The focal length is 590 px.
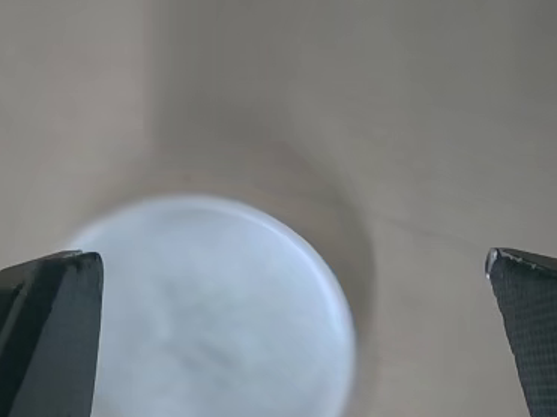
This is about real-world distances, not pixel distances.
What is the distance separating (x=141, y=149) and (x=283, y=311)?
1.73 inches

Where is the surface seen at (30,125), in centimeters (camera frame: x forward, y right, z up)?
(11.3, -4.9, 1.6)

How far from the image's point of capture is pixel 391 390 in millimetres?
128

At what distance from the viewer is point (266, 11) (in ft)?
0.377

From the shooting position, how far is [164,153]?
11.7 cm

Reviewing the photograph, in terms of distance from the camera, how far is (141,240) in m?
0.117

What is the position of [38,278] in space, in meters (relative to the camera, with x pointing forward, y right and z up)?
(0.076, -0.032, -0.009)

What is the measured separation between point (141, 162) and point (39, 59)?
0.028m

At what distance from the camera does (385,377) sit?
0.419 ft

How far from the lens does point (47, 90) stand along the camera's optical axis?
0.369ft

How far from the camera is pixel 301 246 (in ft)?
0.404

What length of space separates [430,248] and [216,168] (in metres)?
0.048

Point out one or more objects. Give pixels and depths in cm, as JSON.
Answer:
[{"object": "white lid", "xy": [209, 369], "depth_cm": 12.2}]

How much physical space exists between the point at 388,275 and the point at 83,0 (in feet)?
0.270

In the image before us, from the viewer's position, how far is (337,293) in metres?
0.125
